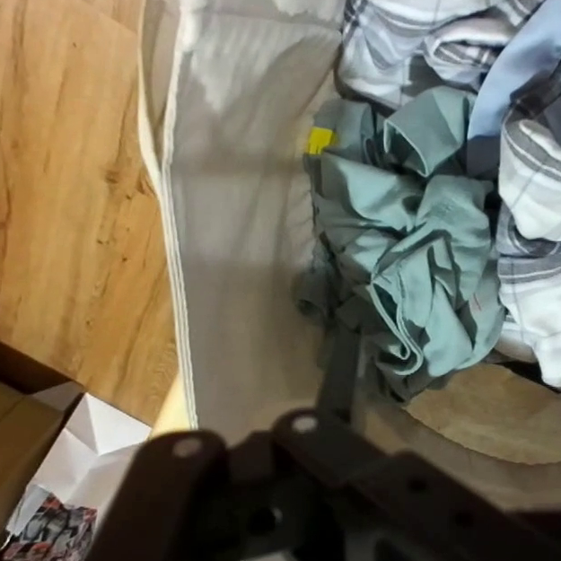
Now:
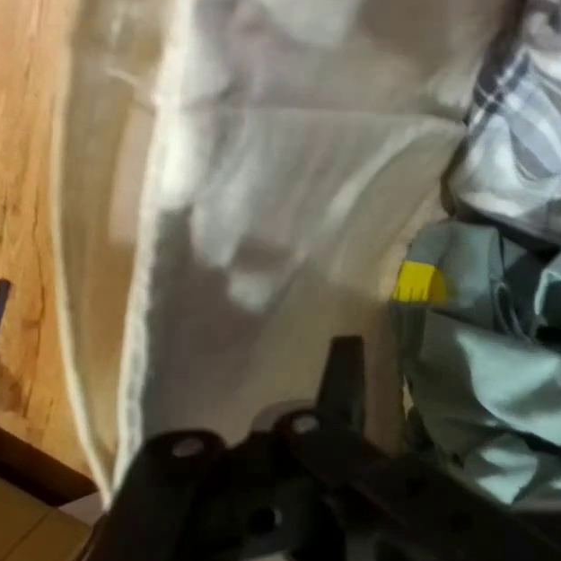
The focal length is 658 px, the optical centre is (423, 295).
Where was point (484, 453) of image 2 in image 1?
[357, 240]
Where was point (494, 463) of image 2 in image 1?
[362, 245]
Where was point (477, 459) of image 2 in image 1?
[353, 245]
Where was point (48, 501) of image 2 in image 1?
[20, 389]
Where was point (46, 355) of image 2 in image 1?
[13, 255]
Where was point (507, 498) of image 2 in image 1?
[370, 265]
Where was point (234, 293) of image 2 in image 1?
[208, 100]
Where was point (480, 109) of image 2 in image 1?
[348, 23]
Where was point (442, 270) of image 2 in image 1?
[335, 131]
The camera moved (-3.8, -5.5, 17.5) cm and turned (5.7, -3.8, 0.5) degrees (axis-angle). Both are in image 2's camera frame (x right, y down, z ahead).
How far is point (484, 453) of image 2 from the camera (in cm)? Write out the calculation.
In image 1: (357, 240)
Lens distortion: small
With the camera's turn undone = (357, 240) rotated by (-5.7, 3.8, -0.5) degrees = (401, 306)
Shift in y = 306 - 453 = -147 px
Pixels from centre = 306 - 295 = 11 px
Depth = (focal length * move down - pixels from centre * move ahead) / shift = (658 * (-5.5) - 11 * 17.5) / (-147) = (-3619 - 192.5) / (-147) = -3811.5 / (-147) = 25.9 cm
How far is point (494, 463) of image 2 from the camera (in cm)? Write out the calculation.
In image 1: (362, 245)
Lens distortion: small
With the camera's turn undone = (362, 245) rotated by (-5.7, 3.8, -0.5) degrees = (406, 311)
Shift in y = 311 - 463 = -152 px
Pixels from centre = 311 - 295 = 16 px
Depth = (focal length * move down - pixels from centre * move ahead) / shift = (658 * (-5.5) - 16 * 17.5) / (-152) = (-3619 - 280) / (-152) = -3899 / (-152) = 25.7 cm
